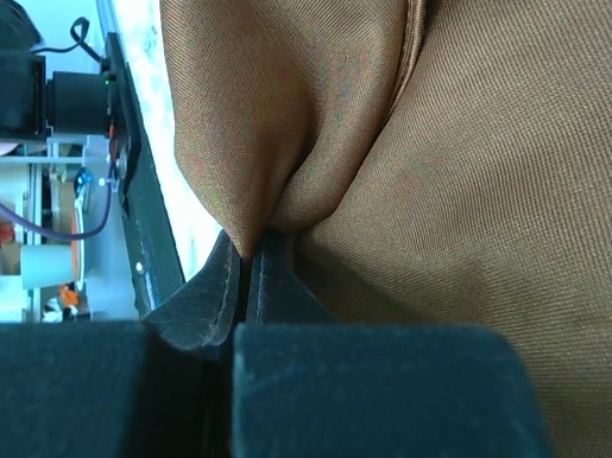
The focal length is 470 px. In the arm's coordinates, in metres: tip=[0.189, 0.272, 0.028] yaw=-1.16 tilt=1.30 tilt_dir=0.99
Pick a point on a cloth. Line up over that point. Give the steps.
Cloth: pixel (409, 69)
Where the gripper would land: (283, 238)
Offset right in the picture ≈ 0.058 m
Offset up in the picture ≈ 0.041 m
Picture right, in the arm's axes = (cos(yaw), sin(yaw)) = (cos(-1.16), sin(-1.16)) = (0.399, -0.917)
Picture up, in the arm's axes = (-sin(yaw), cos(yaw)) = (0.917, 0.399)
Move = offset right · picture right + offset up · picture up = 0.058 · (0.399, -0.917) + 0.041 · (0.917, 0.399) = (0.061, -0.037) m
New position = tip + move = (0.189, 0.272) + (0.061, -0.037) = (0.250, 0.235) m
Length of the move = √(0.061² + (-0.037)²) = 0.071 m
Already lined up (within 0.02 m)? 0.071 ≥ 0.02, so no
